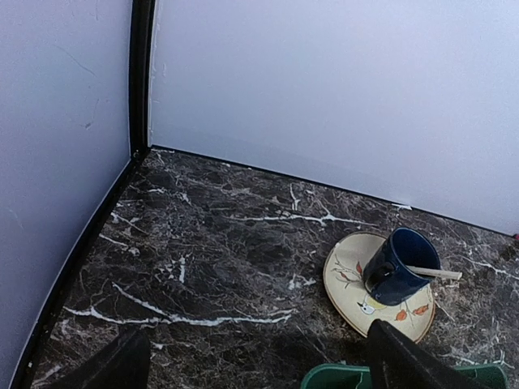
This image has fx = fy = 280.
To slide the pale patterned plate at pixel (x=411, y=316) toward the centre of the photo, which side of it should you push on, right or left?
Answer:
Right.
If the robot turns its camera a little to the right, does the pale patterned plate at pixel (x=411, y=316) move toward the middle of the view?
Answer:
Yes.
